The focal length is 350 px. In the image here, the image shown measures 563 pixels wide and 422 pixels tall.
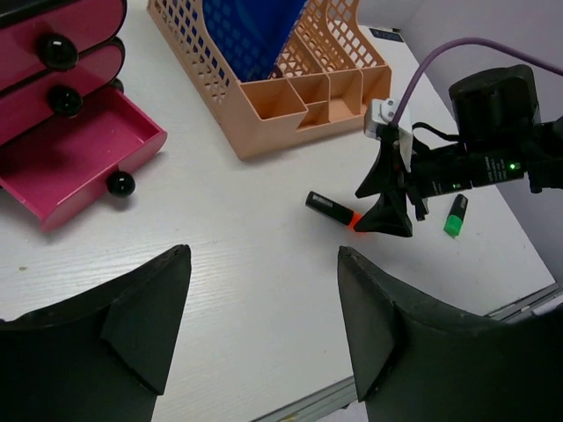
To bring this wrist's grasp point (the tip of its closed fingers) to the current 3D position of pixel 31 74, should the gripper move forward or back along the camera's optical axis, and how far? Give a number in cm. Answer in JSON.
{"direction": "forward", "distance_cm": 14.4}

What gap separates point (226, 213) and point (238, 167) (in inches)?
3.11

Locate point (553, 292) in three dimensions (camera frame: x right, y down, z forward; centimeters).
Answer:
(54.1, 15.1, 66.2)

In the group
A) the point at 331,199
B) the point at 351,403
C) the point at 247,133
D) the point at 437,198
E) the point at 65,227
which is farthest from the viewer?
the point at 437,198

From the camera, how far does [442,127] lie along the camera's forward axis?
0.770 metres

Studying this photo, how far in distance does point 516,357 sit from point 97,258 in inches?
15.62

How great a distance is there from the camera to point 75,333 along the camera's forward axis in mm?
66

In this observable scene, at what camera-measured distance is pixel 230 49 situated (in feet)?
1.667

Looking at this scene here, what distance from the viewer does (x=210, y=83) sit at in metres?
0.512

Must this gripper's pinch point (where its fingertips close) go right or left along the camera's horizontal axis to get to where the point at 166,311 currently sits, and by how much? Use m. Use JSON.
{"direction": "left", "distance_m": 0.032}

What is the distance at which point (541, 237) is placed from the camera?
0.723 meters

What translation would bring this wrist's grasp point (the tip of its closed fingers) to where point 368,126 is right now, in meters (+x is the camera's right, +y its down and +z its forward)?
(0.106, -0.112, 0.222)

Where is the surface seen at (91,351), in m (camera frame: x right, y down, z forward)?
(-0.038, 0.029, 0.071)

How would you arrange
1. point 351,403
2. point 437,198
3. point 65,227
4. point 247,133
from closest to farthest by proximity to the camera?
1. point 65,227
2. point 351,403
3. point 247,133
4. point 437,198

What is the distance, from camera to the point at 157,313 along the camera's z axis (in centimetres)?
11.0

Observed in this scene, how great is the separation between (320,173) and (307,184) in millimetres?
36

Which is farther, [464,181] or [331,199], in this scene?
[331,199]

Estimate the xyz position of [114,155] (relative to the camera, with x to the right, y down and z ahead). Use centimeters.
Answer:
(-19.6, -7.2, 42.0)

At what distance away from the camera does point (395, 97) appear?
0.755 metres

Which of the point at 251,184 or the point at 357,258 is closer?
the point at 357,258

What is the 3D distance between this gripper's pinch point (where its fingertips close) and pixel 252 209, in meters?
0.328

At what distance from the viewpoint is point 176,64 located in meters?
0.542

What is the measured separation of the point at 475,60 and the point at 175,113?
70.8cm

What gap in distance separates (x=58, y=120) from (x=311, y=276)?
36.8 centimetres

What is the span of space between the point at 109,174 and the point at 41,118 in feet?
0.268

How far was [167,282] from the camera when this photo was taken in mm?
119

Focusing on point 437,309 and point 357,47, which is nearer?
point 437,309
